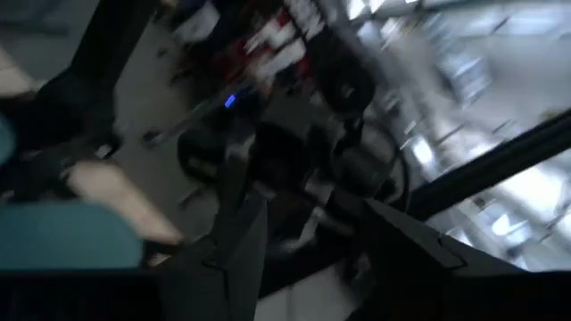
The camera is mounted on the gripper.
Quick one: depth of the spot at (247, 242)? 0.08 m
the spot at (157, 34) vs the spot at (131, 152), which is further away the spot at (157, 34)
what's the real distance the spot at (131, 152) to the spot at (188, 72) 1.55 m
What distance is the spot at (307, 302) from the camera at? 2.97 m
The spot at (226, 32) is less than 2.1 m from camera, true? nope
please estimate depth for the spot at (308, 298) 3.04 m
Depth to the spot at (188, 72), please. 3.27 m
